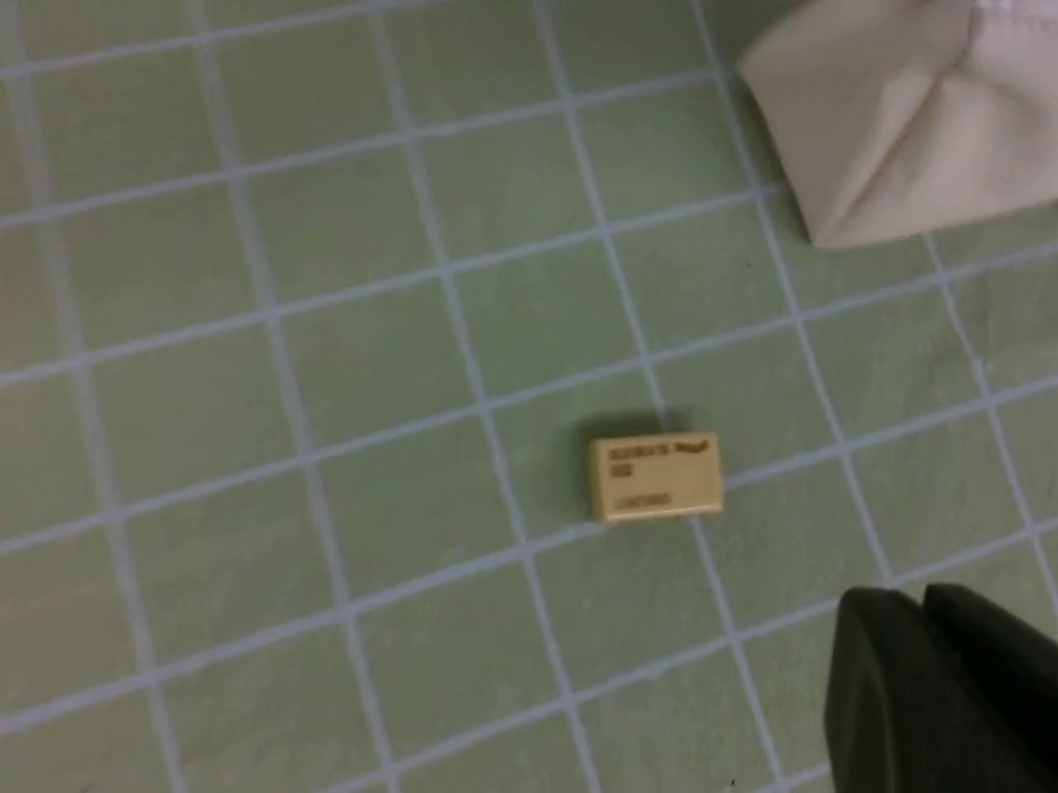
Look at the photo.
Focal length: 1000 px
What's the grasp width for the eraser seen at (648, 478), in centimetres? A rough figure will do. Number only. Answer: 2
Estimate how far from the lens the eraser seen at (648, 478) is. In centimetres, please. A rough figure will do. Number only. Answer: 27
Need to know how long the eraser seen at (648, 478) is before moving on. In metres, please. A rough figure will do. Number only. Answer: 0.03
